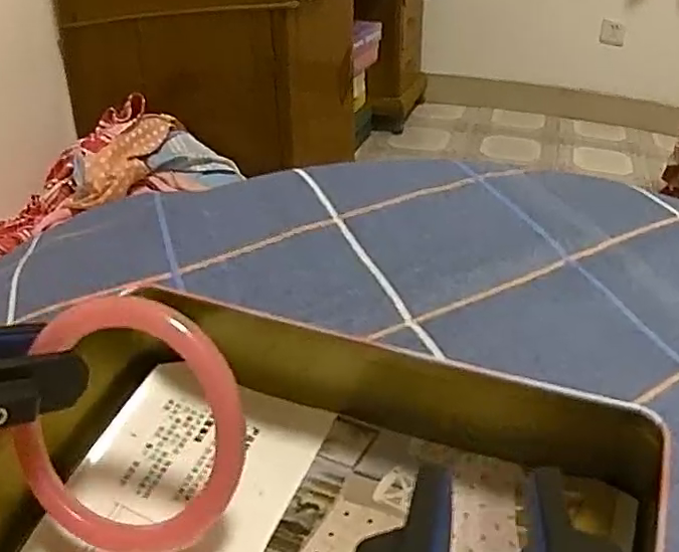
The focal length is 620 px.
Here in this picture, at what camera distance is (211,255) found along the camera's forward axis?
1.062 feet

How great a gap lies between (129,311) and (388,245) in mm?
171

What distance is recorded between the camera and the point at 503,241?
1.039 feet

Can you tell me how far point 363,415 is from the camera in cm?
22.4

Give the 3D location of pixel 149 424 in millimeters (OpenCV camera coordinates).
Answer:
(-77, 56, 230)

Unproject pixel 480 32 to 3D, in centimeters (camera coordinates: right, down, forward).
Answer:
(47.3, -89.4, 208.4)

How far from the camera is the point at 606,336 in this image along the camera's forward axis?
0.26 metres

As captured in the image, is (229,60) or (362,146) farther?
(362,146)

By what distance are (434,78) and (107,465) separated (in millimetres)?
2213

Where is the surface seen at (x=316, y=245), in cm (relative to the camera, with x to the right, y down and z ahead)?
(-1.2, -1.6, 32.5)

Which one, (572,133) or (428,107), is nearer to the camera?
(572,133)

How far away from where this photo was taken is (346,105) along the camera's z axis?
55.83 inches

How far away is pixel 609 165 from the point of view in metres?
1.80

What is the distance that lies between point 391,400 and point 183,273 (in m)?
0.15

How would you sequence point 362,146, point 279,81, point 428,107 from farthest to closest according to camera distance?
point 428,107
point 362,146
point 279,81

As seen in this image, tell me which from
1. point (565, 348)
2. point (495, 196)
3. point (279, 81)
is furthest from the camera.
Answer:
point (279, 81)

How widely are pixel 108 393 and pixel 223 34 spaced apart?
103.1 centimetres

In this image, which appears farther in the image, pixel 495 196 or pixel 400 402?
pixel 495 196

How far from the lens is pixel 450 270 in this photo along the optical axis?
302 millimetres

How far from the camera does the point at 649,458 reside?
16.3 centimetres

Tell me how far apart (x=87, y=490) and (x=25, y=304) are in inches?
5.16

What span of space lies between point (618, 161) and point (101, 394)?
1.92 m

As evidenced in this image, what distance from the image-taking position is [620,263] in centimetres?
29.5
